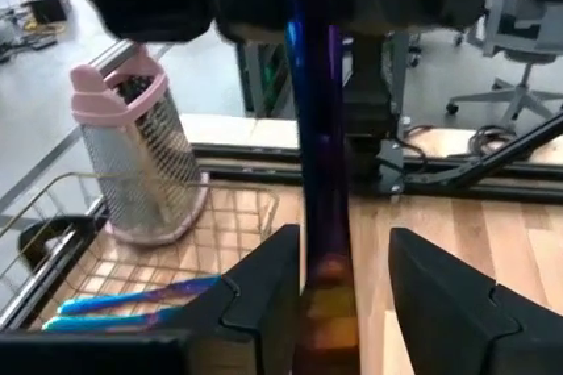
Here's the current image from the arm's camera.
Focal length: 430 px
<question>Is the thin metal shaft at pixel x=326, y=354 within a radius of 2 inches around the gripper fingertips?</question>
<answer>yes</answer>
